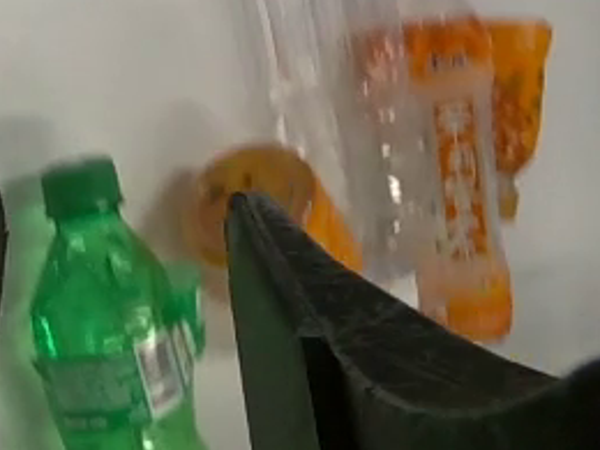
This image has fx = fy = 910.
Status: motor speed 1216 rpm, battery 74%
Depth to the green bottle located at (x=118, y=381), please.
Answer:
Roughly 13.4 in.
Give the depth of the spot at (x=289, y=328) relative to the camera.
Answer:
It's about 3.6 in away.
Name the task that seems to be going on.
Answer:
Possibly picking up bottles or packaging
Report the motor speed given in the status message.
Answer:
1216 rpm
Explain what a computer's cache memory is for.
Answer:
It keeps frequently used data close to the processor so it can be reached faster.
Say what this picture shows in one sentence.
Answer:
It shows a dark gripper finger in front of a green bottle, a rounded orange item and some clear and orange packaging on a pale surface.
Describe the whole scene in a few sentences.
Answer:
A dark gripper finger reaches in from the lower right over a pale surface. A green plastic bottle lies on the left, a round orange item is near the finger's tip, and clear plastic and orange packaging are at the upper right. The picture is somewhat blurry.
